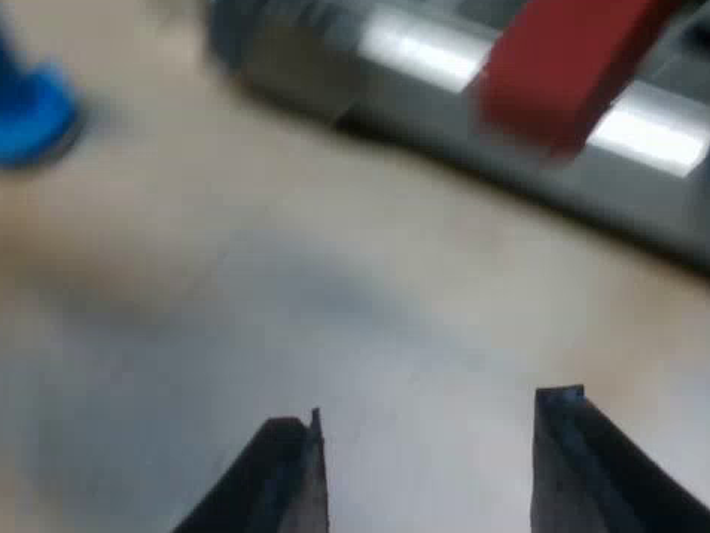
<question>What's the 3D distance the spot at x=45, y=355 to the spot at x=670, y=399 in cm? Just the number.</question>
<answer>21.8</answer>
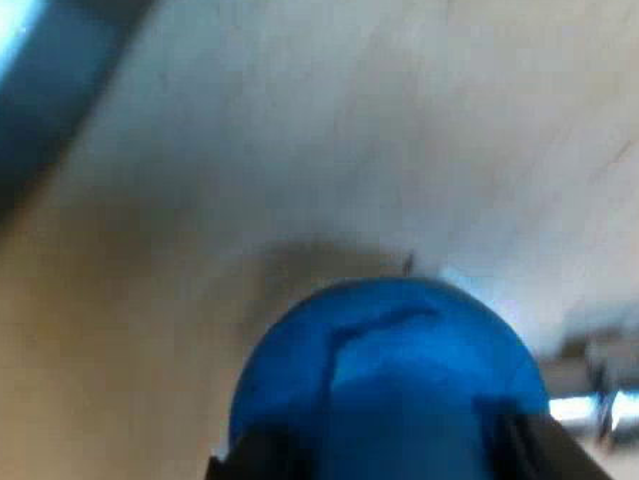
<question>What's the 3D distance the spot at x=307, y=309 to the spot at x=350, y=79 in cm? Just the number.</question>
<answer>8.3</answer>
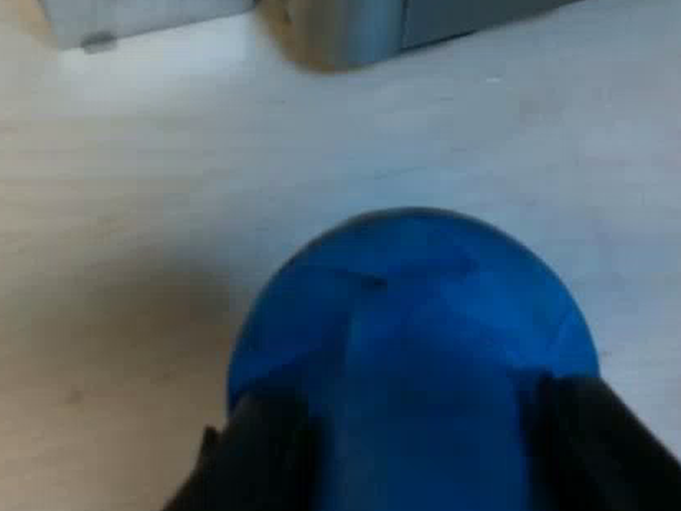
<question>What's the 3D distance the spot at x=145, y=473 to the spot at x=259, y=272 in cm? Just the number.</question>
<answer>5.8</answer>
